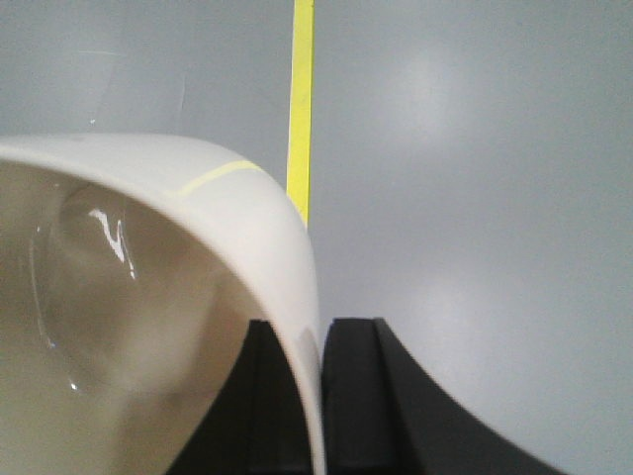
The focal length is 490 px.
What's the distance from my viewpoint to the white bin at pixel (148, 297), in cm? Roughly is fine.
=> Around 17 cm
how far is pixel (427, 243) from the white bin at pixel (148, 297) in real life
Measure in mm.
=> Around 1068 mm
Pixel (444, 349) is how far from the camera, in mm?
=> Around 1080 mm
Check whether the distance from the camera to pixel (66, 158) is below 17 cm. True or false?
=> True
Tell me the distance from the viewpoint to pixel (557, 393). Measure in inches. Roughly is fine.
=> Around 40 in
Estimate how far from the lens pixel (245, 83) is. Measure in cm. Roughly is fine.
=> Around 144 cm
